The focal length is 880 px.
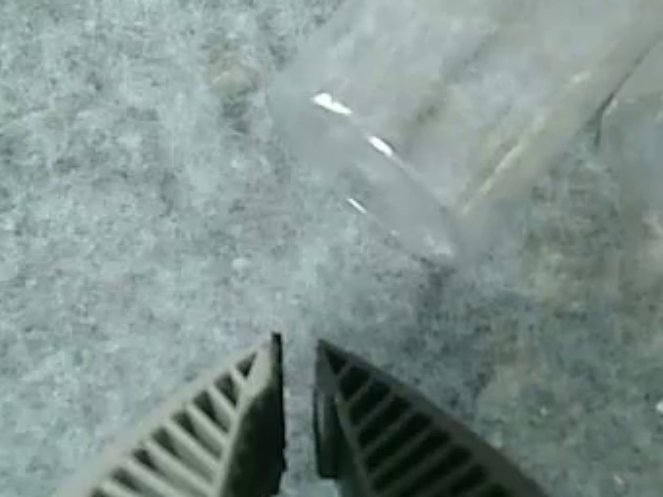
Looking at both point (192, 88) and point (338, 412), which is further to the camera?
point (192, 88)

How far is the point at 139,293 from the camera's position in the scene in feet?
0.502

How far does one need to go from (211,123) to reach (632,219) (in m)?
0.076

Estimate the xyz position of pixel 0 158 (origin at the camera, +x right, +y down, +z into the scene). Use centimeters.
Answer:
(-5.8, -1.6, 16.1)

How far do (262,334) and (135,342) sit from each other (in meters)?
0.022

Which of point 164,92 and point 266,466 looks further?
point 164,92

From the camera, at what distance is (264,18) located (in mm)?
162

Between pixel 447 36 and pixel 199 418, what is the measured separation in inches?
2.98

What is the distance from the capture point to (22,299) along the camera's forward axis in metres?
0.155

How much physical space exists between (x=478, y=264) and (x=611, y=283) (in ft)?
0.074

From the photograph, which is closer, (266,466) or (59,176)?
(266,466)

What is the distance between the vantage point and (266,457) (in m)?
0.118

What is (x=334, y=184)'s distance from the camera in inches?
6.05

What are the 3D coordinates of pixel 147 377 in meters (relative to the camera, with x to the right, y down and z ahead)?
(-0.031, 0.022, 0.150)

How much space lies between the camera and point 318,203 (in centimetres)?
15.4

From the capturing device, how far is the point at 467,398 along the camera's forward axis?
144 millimetres

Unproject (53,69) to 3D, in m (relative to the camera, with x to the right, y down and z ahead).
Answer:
(-0.050, -0.032, 0.164)

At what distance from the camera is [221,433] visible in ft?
0.364

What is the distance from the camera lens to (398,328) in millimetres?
148

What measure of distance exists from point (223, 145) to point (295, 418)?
5.0 cm
